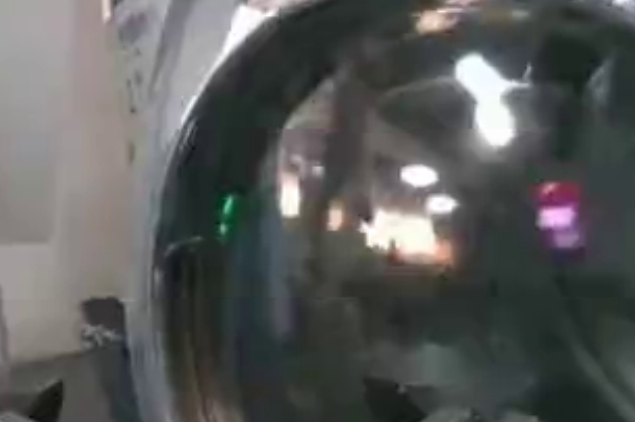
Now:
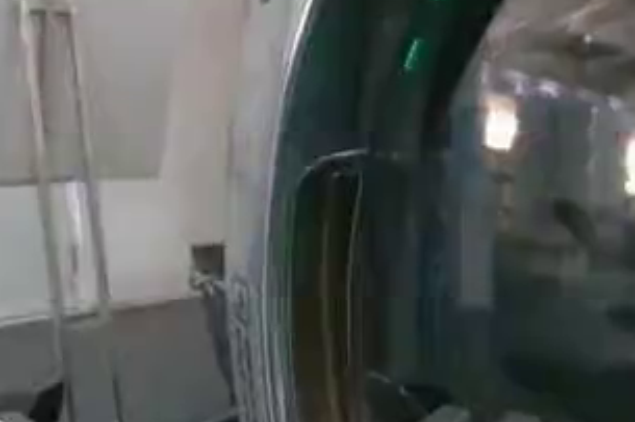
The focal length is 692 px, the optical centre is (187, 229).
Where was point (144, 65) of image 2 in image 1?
[32, 141]
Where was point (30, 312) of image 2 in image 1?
out of view
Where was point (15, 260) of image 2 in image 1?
out of view
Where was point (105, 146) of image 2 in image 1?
out of view
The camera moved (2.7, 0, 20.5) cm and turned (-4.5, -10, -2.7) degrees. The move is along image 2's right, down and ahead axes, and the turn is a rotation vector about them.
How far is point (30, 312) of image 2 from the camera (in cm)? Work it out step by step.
In image 1: out of view, so can't triangulate
Depth by eye ≈ 333.5 cm
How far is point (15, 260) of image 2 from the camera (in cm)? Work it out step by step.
In image 1: out of view, so can't triangulate
Depth by eye ≈ 330.6 cm
